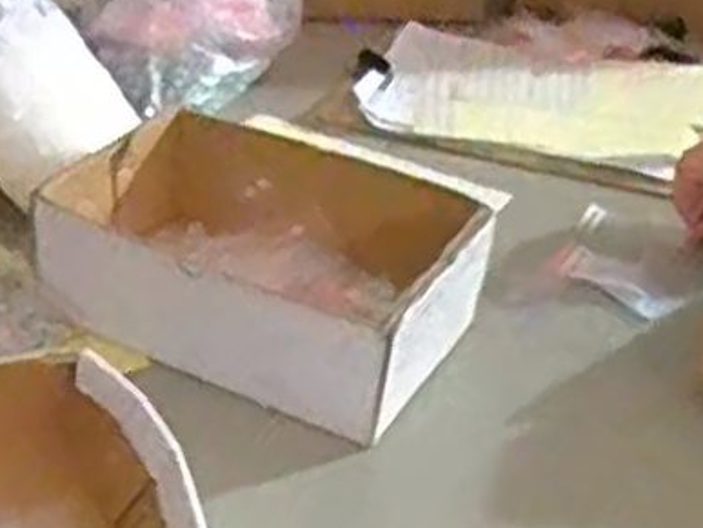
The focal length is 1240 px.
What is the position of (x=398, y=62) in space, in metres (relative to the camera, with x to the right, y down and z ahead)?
(0.045, -0.194, 1.232)

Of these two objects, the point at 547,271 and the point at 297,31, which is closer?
the point at 547,271

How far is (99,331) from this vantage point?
823 mm

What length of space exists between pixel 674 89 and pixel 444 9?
0.915ft

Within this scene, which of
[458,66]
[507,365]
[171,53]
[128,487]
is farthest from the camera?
[458,66]

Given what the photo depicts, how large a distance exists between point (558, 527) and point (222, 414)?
0.218 meters

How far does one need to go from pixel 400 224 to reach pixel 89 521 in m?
0.364

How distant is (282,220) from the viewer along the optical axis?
0.900 meters

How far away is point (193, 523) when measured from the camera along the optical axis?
22.22 inches

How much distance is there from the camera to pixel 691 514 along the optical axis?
702 mm

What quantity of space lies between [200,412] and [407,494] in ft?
0.489

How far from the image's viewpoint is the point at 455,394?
31.24 inches

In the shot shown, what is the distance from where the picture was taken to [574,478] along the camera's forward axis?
0.729 meters

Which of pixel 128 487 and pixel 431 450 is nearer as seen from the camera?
pixel 128 487

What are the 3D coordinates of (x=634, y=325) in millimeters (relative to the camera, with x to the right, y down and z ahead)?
(197, 44, 880)

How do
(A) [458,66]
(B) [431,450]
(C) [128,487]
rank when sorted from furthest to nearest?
1. (A) [458,66]
2. (B) [431,450]
3. (C) [128,487]

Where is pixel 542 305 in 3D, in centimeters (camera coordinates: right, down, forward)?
(13.5, 3.0, 89.2)

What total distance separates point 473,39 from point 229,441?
628 mm

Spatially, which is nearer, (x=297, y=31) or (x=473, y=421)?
(x=473, y=421)

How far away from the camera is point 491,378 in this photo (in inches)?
31.80

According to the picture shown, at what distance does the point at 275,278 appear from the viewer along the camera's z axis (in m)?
0.872

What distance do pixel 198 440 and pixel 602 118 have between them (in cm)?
57.9

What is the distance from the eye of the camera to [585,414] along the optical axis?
779 mm
